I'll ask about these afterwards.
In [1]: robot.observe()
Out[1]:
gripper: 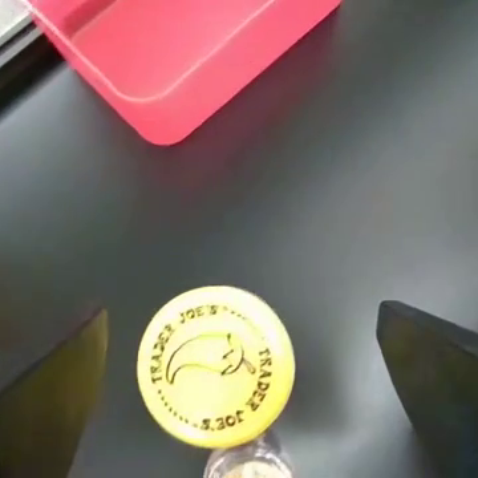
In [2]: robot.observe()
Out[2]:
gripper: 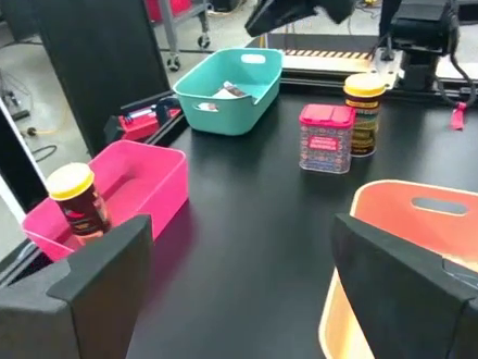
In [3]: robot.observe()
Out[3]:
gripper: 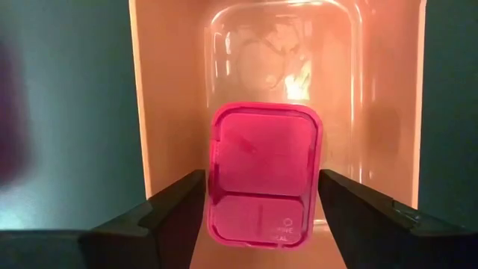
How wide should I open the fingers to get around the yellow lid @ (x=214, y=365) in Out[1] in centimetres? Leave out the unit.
4.9
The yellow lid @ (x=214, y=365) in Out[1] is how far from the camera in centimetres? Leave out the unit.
13.0
